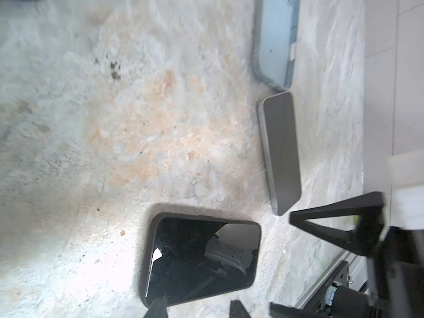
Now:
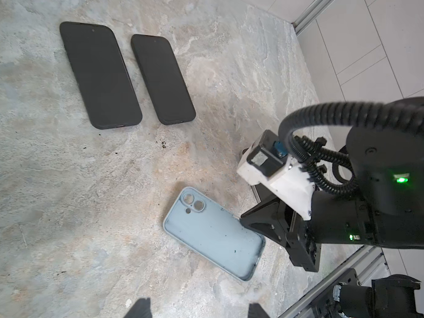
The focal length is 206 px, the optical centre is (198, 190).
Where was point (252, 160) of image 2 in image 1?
moved
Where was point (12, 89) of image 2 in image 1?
out of view
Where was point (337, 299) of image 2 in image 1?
[329, 302]
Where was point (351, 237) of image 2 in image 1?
moved
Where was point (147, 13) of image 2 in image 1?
out of view
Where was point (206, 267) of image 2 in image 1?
[183, 305]
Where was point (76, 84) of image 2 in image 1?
out of view
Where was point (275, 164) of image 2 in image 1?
moved
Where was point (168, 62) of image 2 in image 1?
out of view
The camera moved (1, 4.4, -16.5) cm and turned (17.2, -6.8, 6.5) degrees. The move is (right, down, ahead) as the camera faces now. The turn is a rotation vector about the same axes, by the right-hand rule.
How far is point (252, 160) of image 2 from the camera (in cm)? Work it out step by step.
In image 1: it moved, so can't triangulate
Depth by eye ≈ 20.1 cm
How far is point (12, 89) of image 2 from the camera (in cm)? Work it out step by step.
In image 1: out of view, so can't triangulate
Depth by eye ≈ 24.6 cm
